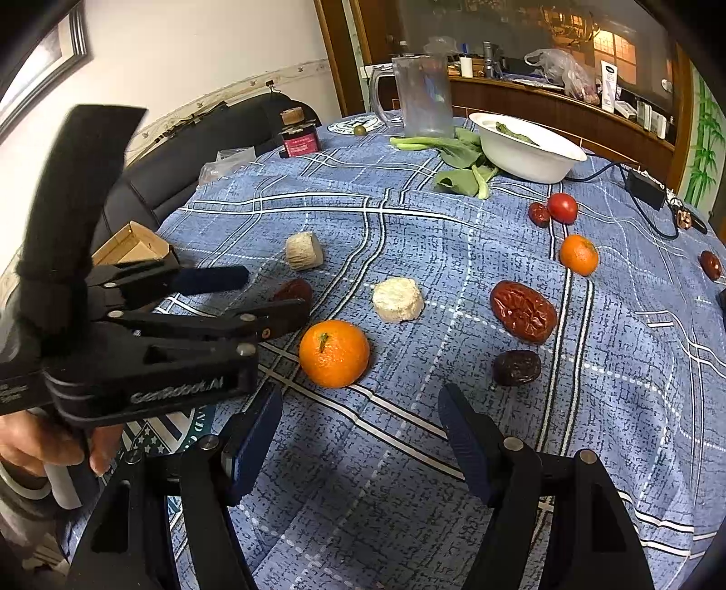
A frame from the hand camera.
> Find the distance between the large orange at (335, 354) and the camera.
~12.9 cm.
> Range to the spot at pixel (459, 352)?
~14.5 cm.
> What distance separates the spot at pixel (541, 249) from the camera?
~18.4 cm.
